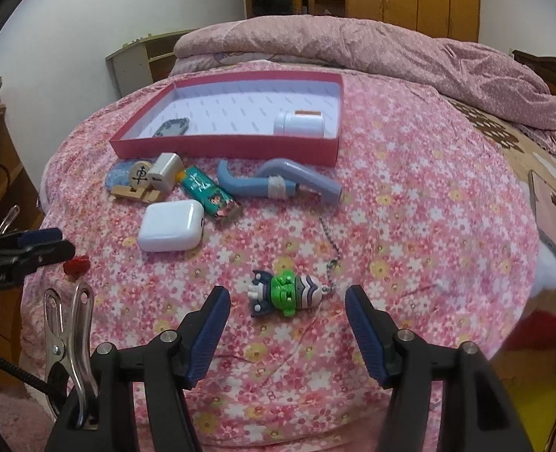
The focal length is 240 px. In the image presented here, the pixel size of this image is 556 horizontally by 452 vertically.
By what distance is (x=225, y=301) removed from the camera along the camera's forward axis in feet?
0.36

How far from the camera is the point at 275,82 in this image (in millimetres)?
305

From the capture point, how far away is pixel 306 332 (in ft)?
0.42

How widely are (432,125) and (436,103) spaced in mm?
191

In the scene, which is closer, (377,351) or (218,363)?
(377,351)

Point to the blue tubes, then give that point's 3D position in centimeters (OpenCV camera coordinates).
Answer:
[277, 185], at (0.0, -3.1, 17.6)

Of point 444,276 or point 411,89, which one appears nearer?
point 444,276

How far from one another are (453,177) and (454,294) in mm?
112

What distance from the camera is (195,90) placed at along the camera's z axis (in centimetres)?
33.4

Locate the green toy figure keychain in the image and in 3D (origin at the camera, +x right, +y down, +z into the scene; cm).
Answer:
(287, 294), at (0.5, 3.9, 13.2)

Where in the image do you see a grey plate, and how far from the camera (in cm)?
[172, 126], 27.4 cm

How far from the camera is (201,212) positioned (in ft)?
0.58

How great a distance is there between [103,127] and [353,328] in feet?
1.51

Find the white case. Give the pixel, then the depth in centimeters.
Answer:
(172, 225), 16.3 centimeters

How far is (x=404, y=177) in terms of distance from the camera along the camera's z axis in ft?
0.60

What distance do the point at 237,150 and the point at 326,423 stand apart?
225 mm

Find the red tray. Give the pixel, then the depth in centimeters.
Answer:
(228,151), 21.7 centimeters

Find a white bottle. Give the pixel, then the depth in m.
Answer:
[299,122], 0.187 m

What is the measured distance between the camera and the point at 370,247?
156mm

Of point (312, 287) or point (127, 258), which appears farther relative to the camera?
point (127, 258)

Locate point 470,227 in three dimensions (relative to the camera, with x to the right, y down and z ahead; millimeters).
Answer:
(148, 1, 137)

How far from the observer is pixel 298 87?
0.30 m

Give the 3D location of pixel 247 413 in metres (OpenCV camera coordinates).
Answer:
(-0.018, 0.102, 0.097)
